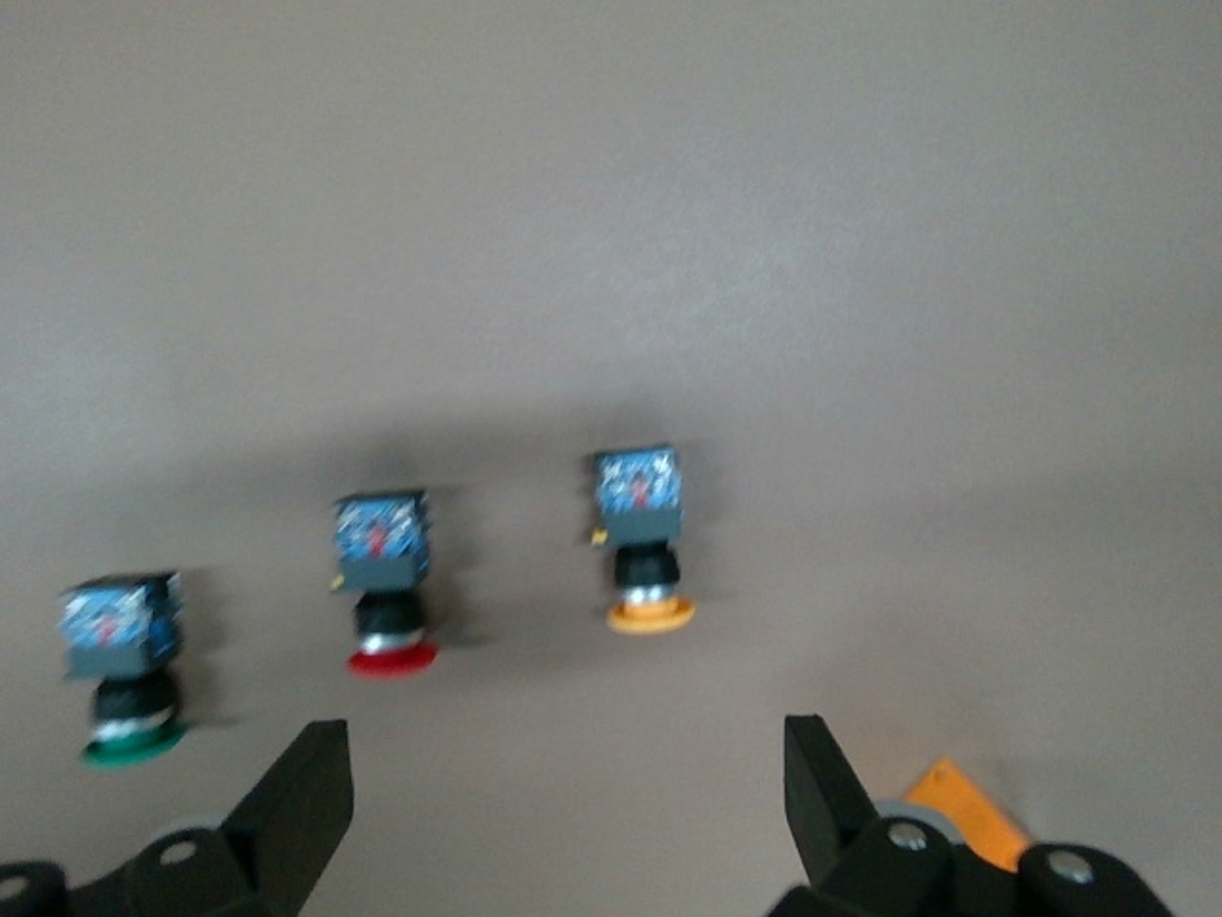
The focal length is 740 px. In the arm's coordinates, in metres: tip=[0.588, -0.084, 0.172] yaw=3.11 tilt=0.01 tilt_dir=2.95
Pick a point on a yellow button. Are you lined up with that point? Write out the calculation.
Yellow button: at (644, 537)
Going straight down, the gripper lands at: (584, 543)
Gap right in the picture ~ 0.026 m
Gap up in the picture ~ 0.008 m
Picture right, in the arm's axes = (cos(yaw), sin(yaw)) = (cos(3.11), sin(3.11)) = (-1.000, 0.032)
Picture up, in the arm's axes = (-sin(yaw), cos(yaw)) = (-0.032, -1.000)
Move = gap right * picture right + gap up * picture up = 0.026 * (-1.000, 0.032) + 0.008 * (-0.032, -1.000) = (-0.026, -0.007) m
Goal = tip + move = (0.588, -0.084) + (-0.026, -0.007) = (0.562, -0.091) m
Distance to move = sqrt((-0.026)**2 + (-0.007)**2) = 0.027 m
Lined up (within 0.02 m)? 0.027 >= 0.02, so no
